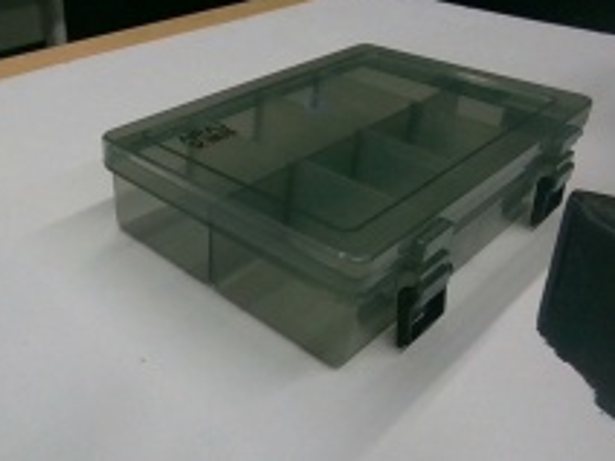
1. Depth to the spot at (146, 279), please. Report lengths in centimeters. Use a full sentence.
The spot at (146, 279) appears at a camera distance of 25.0 cm.
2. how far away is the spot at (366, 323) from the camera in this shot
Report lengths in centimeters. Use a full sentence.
Judging by eye, the spot at (366, 323) is 21.9 cm from the camera.
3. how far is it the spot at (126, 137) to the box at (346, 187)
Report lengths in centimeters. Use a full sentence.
The Euclidean distance from the spot at (126, 137) to the box at (346, 187) measures 9.6 cm.
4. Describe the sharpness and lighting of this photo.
The photo is dim, slightly blurry and low in resolution.
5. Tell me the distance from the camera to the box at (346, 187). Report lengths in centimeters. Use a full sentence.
The box at (346, 187) is at a depth of 24.2 cm.
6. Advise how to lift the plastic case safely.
Check that both latches are fastened, then grip it firmly by its opposite sides and keep it level.
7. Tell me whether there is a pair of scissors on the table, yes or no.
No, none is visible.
